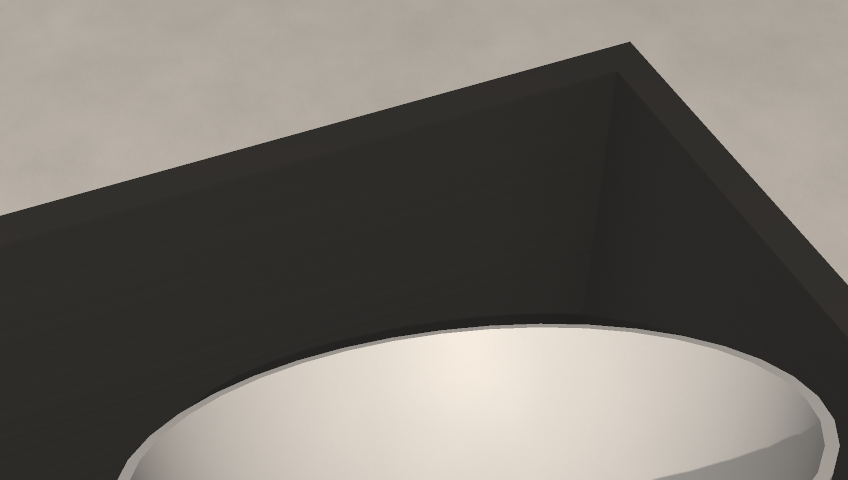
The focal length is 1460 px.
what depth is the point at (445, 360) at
15.8 in

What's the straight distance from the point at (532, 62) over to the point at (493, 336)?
13.0 in

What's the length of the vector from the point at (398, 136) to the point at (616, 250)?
3.7 in

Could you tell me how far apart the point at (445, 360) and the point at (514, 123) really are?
3.0 in

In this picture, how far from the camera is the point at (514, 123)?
16.9 in

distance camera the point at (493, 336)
15.8 in

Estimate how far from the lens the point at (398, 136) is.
16.2 in

